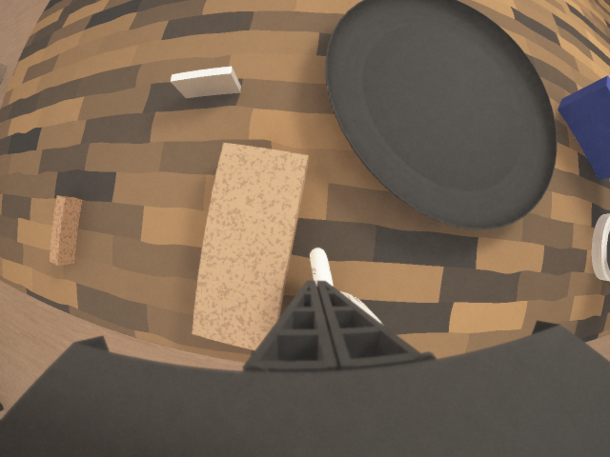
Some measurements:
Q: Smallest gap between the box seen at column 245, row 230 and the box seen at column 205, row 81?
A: 5.6 centimetres
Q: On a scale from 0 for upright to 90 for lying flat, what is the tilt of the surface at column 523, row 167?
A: 73 degrees
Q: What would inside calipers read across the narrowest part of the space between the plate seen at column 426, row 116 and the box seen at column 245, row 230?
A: 3.1 centimetres
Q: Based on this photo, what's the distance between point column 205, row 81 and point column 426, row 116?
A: 18.7 centimetres
